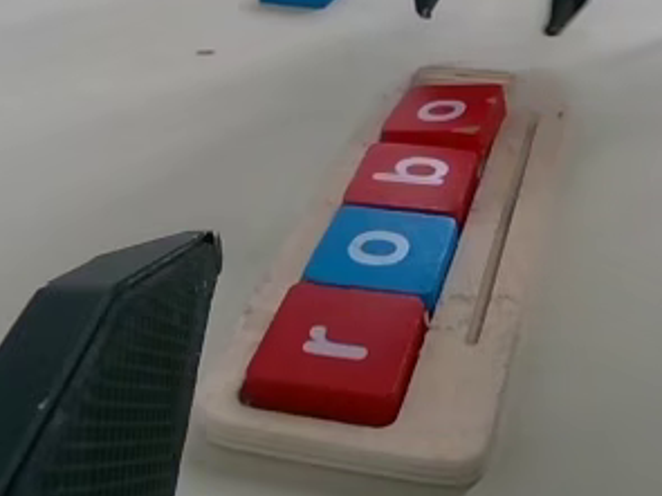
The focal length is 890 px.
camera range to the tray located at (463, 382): 200 millimeters
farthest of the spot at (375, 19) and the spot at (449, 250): the spot at (375, 19)
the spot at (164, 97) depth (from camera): 343 millimeters
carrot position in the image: no carrot in this image
